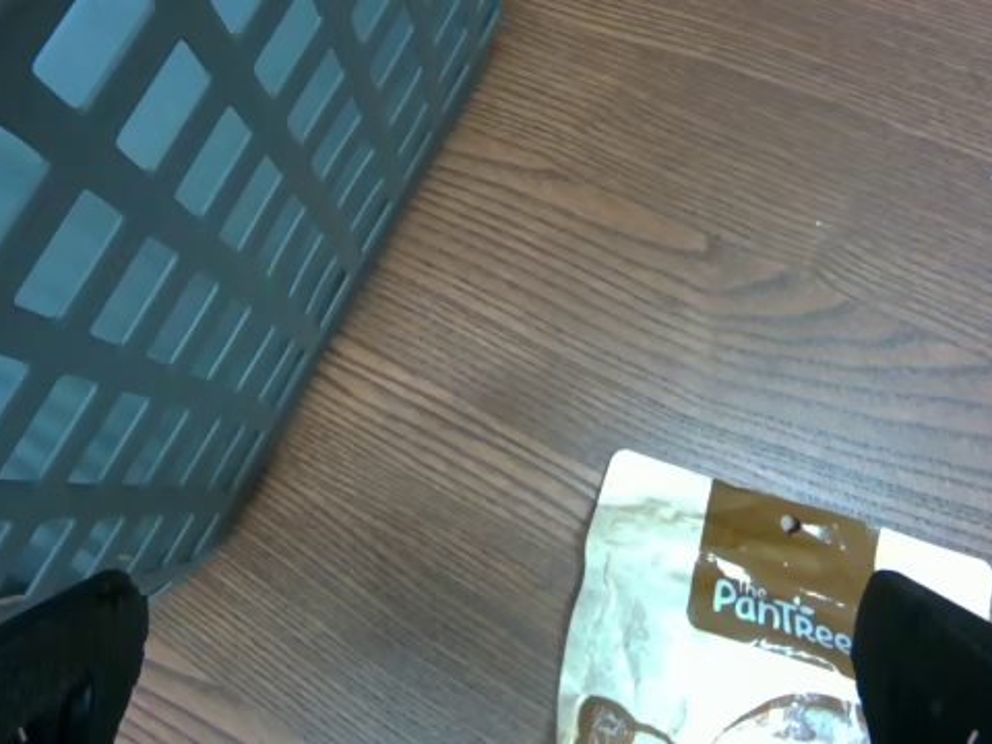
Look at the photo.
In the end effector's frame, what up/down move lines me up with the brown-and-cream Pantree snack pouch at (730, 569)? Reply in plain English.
The gripper's vertical error to the brown-and-cream Pantree snack pouch at (730, 569), expressed in its own frame, is 114 millimetres down.

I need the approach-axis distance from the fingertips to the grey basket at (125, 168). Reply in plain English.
The approach depth from the fingertips to the grey basket at (125, 168) is about 73 millimetres.

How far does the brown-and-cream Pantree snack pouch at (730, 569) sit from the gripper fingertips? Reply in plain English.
The Euclidean distance from the gripper fingertips to the brown-and-cream Pantree snack pouch at (730, 569) is 200 millimetres.

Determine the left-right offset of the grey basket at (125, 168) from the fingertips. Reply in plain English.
The side offset from the fingertips to the grey basket at (125, 168) works out to 75 millimetres to the left.

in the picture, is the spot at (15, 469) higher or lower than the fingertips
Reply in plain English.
The spot at (15, 469) is higher in the picture.

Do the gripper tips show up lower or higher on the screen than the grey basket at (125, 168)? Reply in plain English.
The gripper tips are lower in the image.

